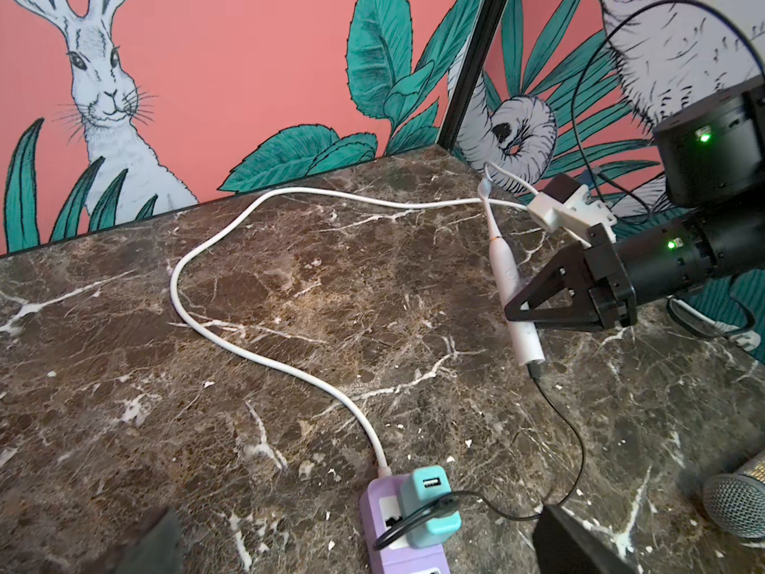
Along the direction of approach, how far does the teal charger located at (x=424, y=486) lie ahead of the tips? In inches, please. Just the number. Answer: 4.5
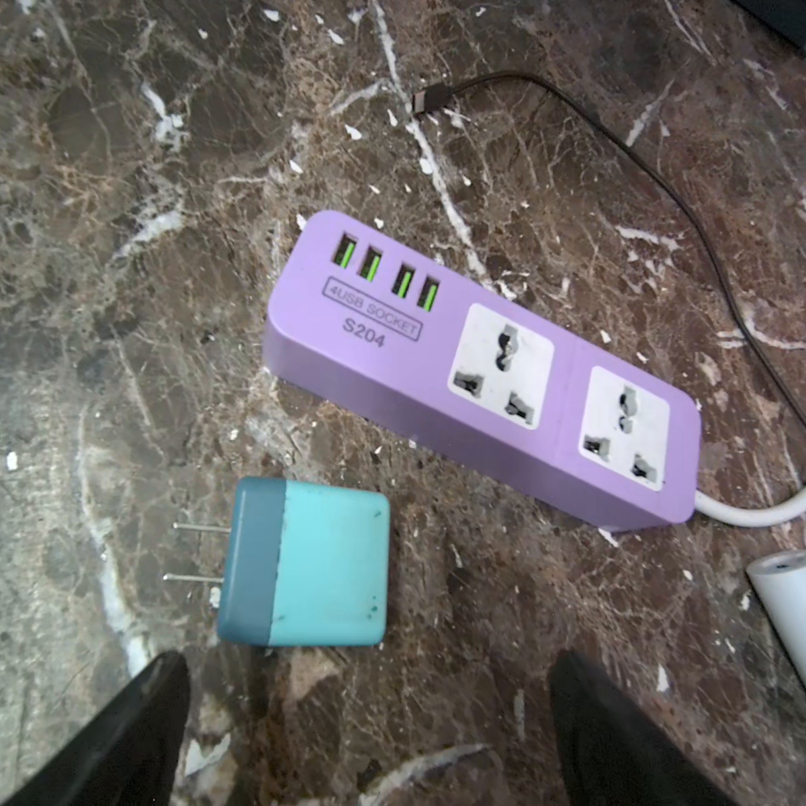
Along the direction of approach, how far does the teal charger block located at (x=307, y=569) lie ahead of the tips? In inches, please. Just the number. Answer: 1.2
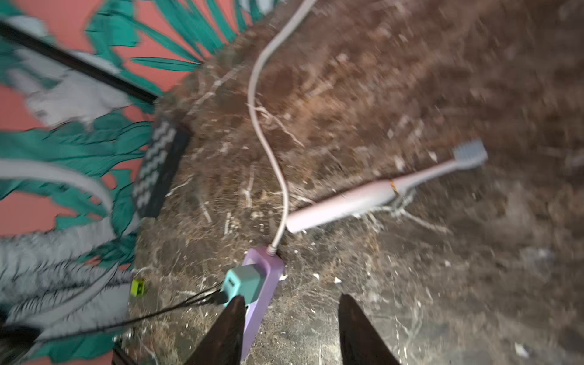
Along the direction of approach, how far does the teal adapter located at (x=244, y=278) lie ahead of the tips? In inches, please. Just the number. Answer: 4.3
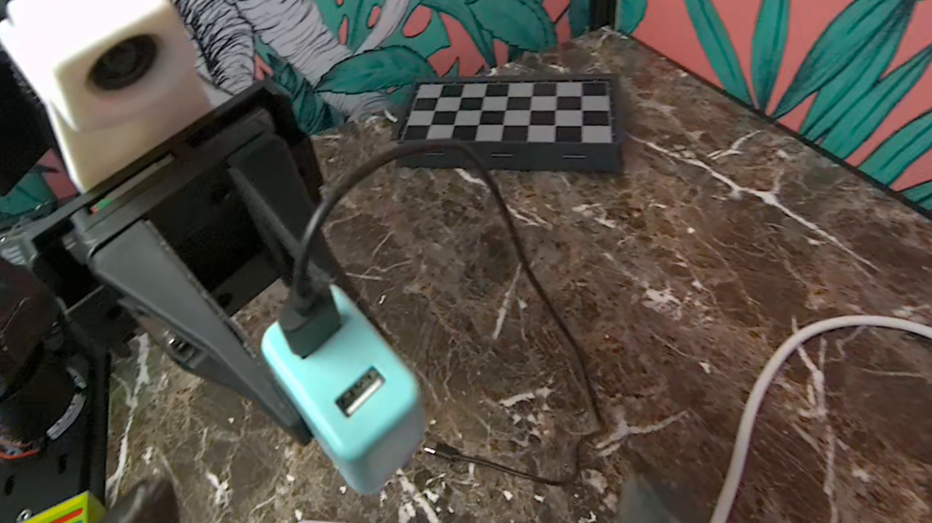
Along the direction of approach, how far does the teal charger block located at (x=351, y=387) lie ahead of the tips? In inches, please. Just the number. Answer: 1.2
